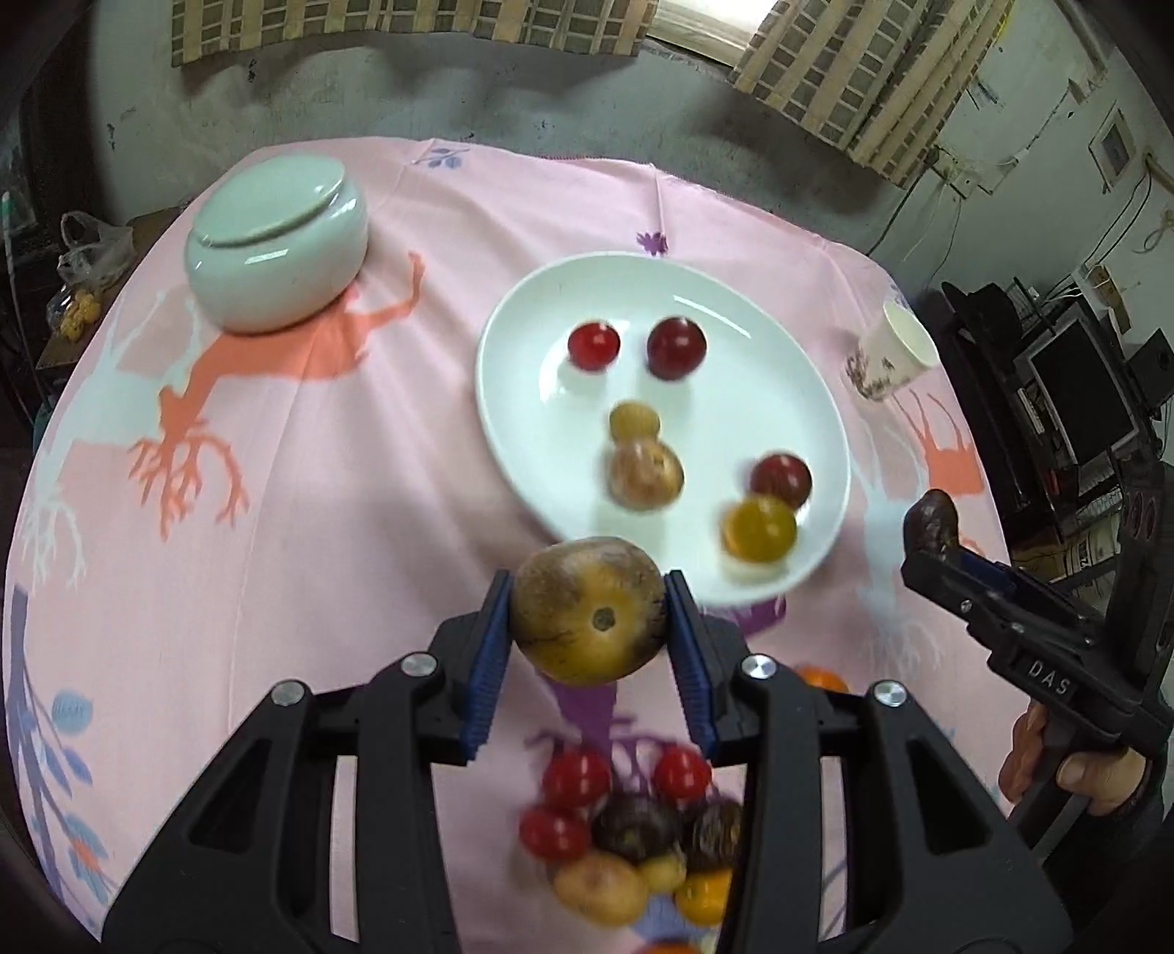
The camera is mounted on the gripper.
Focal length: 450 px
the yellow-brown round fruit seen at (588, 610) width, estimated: 3.7 cm
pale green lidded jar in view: yes
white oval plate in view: yes
